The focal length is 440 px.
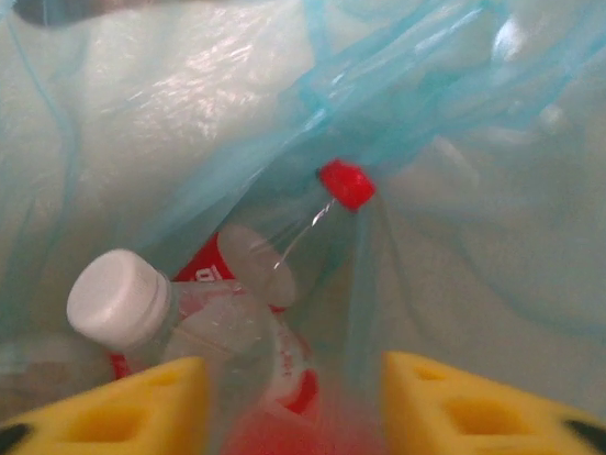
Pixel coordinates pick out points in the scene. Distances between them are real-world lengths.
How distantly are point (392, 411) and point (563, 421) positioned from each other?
1.17 inches

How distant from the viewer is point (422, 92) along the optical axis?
0.539 ft

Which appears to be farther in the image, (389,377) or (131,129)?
(131,129)

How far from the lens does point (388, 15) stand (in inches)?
6.30

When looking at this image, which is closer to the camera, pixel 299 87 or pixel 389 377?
pixel 389 377

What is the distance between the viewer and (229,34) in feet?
0.554

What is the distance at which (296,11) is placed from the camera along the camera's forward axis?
170 mm

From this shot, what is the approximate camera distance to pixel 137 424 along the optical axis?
0.224 feet

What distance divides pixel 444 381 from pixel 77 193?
0.155 meters

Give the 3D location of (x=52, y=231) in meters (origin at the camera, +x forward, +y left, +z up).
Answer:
(0.170, 0.101, -0.002)

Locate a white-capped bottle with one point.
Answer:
(120,299)

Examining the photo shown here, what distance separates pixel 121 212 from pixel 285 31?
10.0 centimetres

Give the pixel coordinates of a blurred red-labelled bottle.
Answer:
(284, 451)

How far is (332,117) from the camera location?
167 millimetres

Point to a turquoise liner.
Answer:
(208, 82)

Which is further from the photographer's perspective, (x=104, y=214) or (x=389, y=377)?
(x=104, y=214)

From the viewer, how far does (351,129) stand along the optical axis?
17.1 centimetres

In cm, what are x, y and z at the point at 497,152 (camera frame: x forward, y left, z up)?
(16.0, -7.1, 2.8)

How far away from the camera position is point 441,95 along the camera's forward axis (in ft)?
0.534

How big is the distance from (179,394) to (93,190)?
0.412ft
